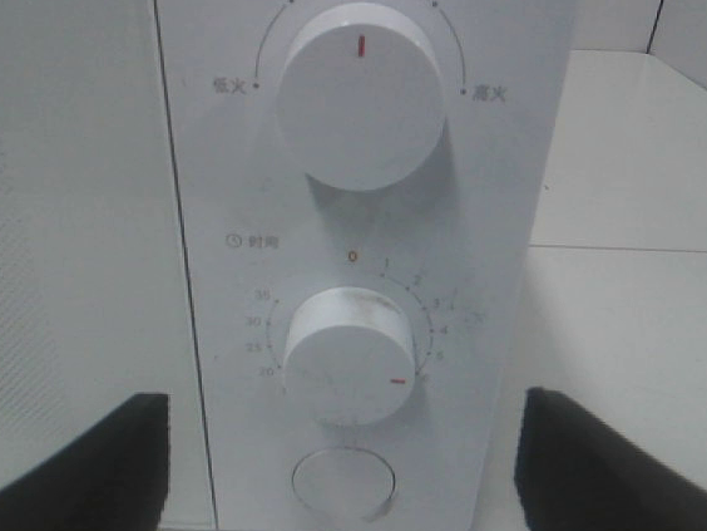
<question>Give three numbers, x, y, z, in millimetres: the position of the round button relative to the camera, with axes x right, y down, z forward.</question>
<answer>(0, 75, 224)</answer>
